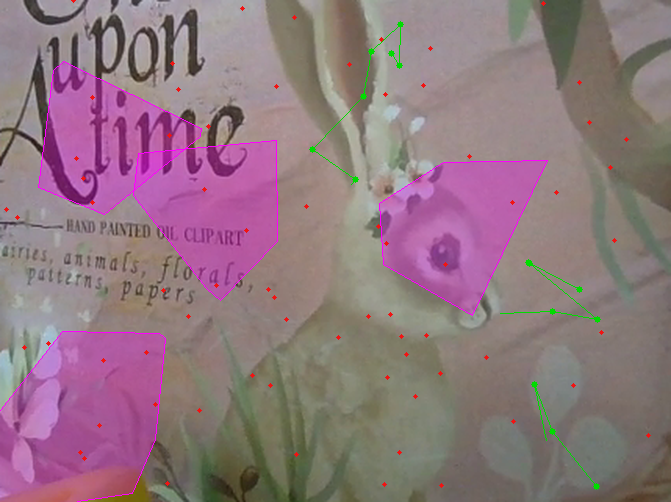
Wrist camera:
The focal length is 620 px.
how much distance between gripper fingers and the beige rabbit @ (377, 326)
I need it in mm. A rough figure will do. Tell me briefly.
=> 30 mm.
